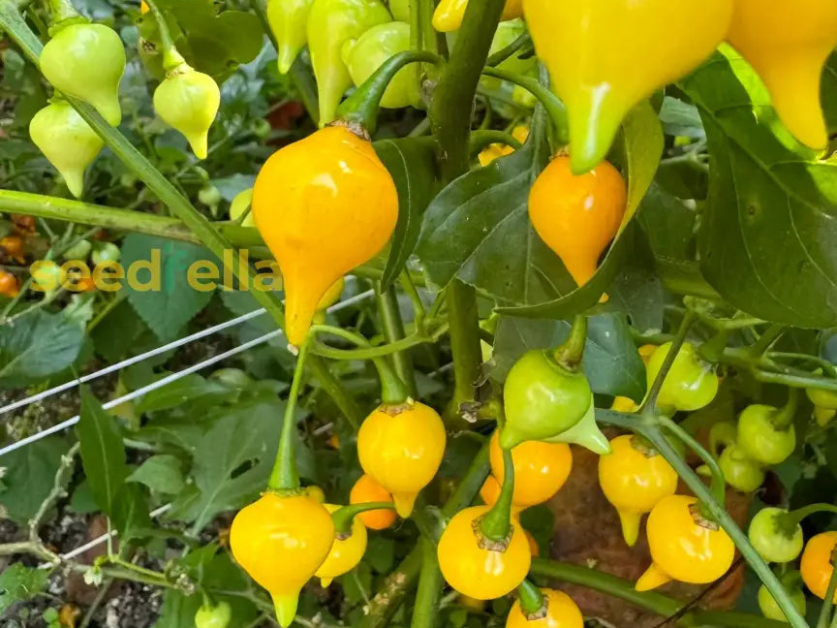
1. Give an estimate of the distance between the green leaf seen at 806,221 and the young green fruit seen at 86,66. Answer in m. Round it. Return JSON.
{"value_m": 0.11}
2. Determine the length of the pepper stem seen at 288,433. Answer in m. Round it. Return JSON.
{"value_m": 0.03}
3. What is the distance between the green unripe pepper seen at 333,33 and the pepper stem seen at 288,433, measured point to point? Answer in m. Round it. Return JSON.
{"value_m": 0.07}
4. What is the depth value of the young green fruit seen at 86,66? Answer in m. Round it. Return JSON.
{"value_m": 0.20}
